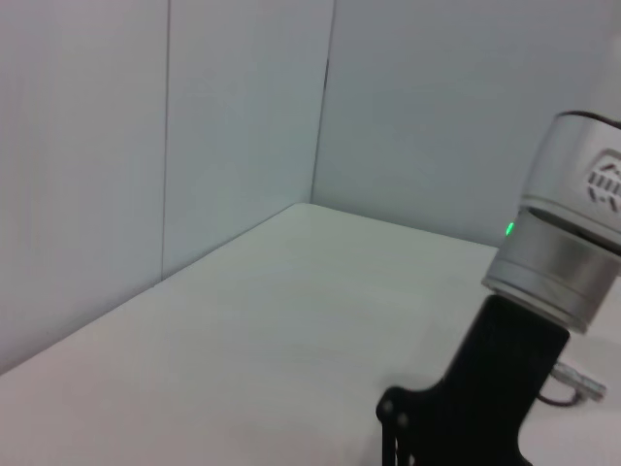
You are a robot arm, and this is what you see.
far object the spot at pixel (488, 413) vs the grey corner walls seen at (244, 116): grey corner walls seen at (244, 116)
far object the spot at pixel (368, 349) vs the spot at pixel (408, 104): spot at pixel (408, 104)
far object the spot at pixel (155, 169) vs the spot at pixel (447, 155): spot at pixel (447, 155)
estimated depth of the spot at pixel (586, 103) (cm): 78.7
